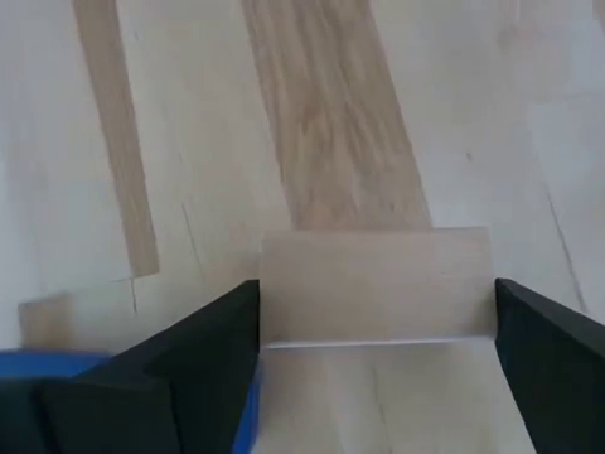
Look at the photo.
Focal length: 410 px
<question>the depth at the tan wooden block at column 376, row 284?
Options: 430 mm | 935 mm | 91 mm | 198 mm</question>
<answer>91 mm</answer>
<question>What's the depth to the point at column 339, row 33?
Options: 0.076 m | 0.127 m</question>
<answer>0.127 m</answer>
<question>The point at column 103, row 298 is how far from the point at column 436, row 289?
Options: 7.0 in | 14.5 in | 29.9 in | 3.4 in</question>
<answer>3.4 in</answer>
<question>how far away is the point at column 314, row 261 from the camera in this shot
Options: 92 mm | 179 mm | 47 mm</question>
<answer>92 mm</answer>
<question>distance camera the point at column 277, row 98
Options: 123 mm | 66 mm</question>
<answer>123 mm</answer>
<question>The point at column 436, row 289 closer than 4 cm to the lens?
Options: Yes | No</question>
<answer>No</answer>
